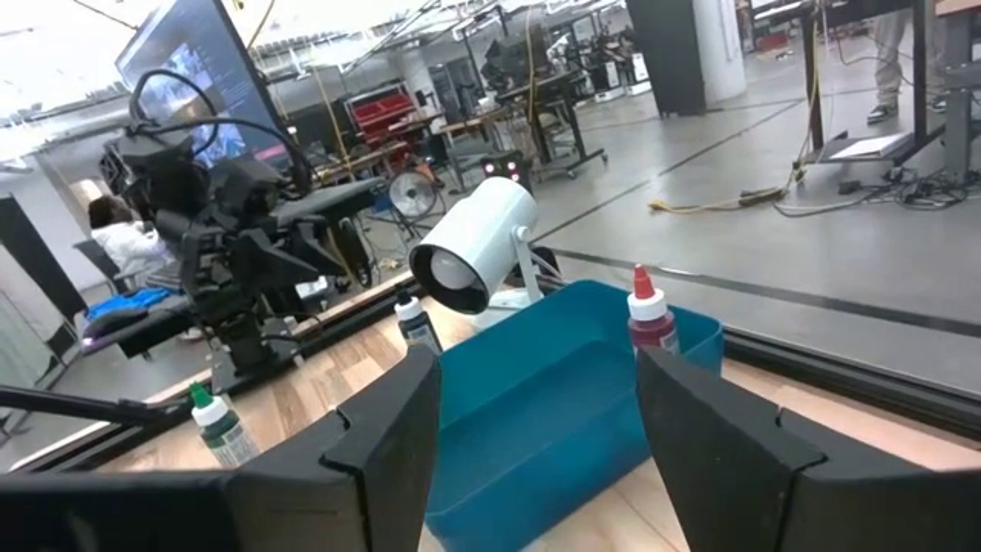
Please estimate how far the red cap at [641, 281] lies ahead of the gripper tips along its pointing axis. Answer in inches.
about 10.0in
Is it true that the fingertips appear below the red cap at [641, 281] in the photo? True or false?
true
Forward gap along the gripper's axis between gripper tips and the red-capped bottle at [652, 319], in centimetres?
about 24.5cm
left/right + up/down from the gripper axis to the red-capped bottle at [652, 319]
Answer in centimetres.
11.0cm right / 10.5cm down
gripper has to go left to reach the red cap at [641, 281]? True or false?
false
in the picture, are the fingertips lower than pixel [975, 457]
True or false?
false
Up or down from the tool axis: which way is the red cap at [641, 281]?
down
